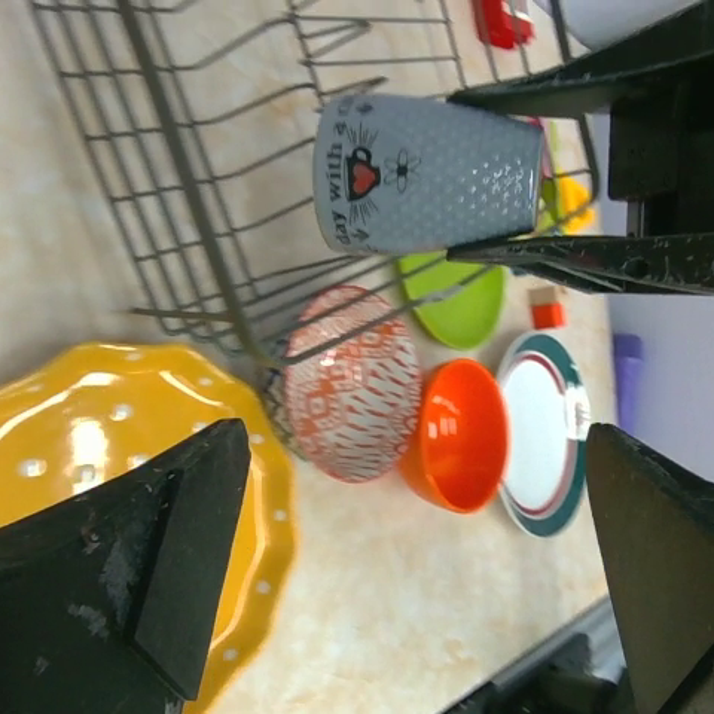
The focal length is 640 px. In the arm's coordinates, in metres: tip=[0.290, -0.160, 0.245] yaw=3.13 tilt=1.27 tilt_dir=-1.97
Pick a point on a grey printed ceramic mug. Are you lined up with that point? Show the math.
Grey printed ceramic mug: pixel (426, 162)
Going straight down, the gripper lands at: (36, 465)
Gap right in the picture ≈ 0.062 m
Gap up in the picture ≈ 0.113 m
Picture right, in the arm's axes = (cos(yaw), sin(yaw)) = (cos(3.13), sin(3.13)) = (-1.000, 0.012)
Picture up, in the arm's axes = (-sin(yaw), cos(yaw)) = (-0.012, -1.000)
Move = gap right · picture right + gap up · picture up = 0.062 · (-1.000, 0.012) + 0.113 · (-0.012, -1.000) = (-0.063, -0.112) m
Target = tip + move = (0.290, -0.160) + (-0.063, -0.112) = (0.227, -0.272) m
Length of the move = √((-0.063)² + (-0.112)²) = 0.129 m
Lined up (within 0.02 m)? 0.129 ≥ 0.02, so no
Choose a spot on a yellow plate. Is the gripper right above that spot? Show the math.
Yellow plate: pixel (115, 402)
Going straight down, the gripper lands at: (36, 465)
Gap right in the picture ≈ 0.032 m
Gap up in the picture ≈ 0.032 m
Picture right, in the arm's axes = (cos(yaw), sin(yaw)) = (cos(3.13), sin(3.13)) = (-1.000, 0.012)
Picture up, in the arm's axes = (-sin(yaw), cos(yaw)) = (-0.012, -1.000)
Move = gap right · picture right + gap up · picture up = 0.032 · (-1.000, 0.012) + 0.032 · (-0.012, -1.000) = (-0.032, -0.032) m
Target = tip + move = (0.290, -0.160) + (-0.032, -0.032) = (0.258, -0.192) m
Length of the move = √((-0.032)² + (-0.032)²) = 0.045 m
Lined up (within 0.02 m)? 0.045 ≥ 0.02, so no
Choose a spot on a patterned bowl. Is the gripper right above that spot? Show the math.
Patterned bowl: pixel (356, 387)
Going straight down, the gripper lands at: (36, 465)
Gap right in the picture ≈ 0.193 m
Gap up in the picture ≈ 0.060 m
Picture right, in the arm's axes = (cos(yaw), sin(yaw)) = (cos(3.13), sin(3.13)) = (-1.000, 0.012)
Picture up, in the arm's axes = (-sin(yaw), cos(yaw)) = (-0.012, -1.000)
Move = gap right · picture right + gap up · picture up = 0.193 · (-1.000, 0.012) + 0.060 · (-0.012, -1.000) = (-0.194, -0.058) m
Target = tip + move = (0.290, -0.160) + (-0.194, -0.058) = (0.096, -0.218) m
Length of the move = √((-0.194)² + (-0.058)²) = 0.202 m
Lined up (within 0.02 m)? 0.202 ≥ 0.02, so no
